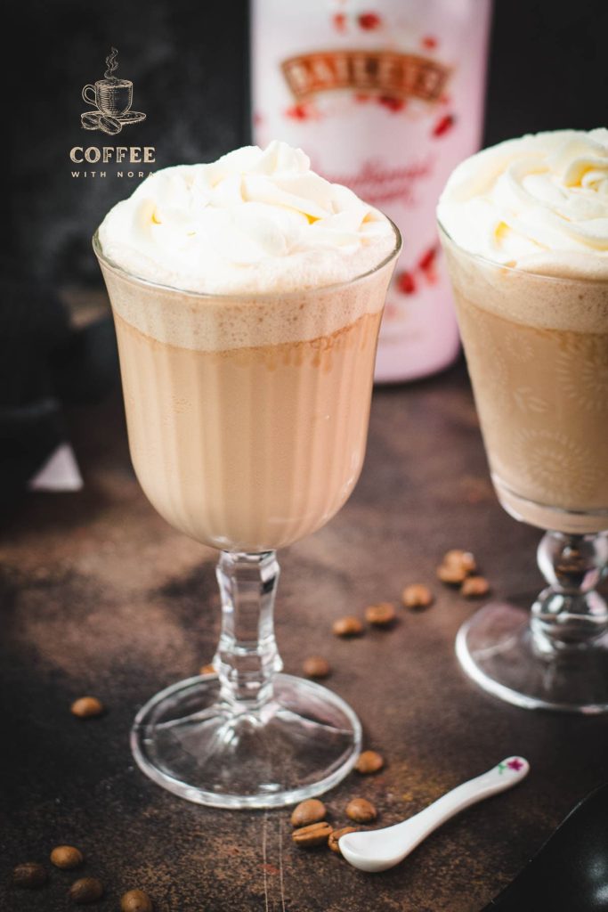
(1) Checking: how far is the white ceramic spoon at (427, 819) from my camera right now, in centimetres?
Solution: Roughly 52.4 centimetres.
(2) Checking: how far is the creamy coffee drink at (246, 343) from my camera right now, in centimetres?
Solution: Roughly 48.8 centimetres.
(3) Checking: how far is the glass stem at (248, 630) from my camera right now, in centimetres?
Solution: Roughly 55.4 centimetres.
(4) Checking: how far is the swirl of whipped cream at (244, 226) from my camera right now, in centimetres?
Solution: Roughly 48.5 centimetres.
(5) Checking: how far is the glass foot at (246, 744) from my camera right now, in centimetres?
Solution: Roughly 56.7 centimetres.
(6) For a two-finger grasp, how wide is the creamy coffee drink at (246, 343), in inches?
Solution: Roughly 2.7 inches.
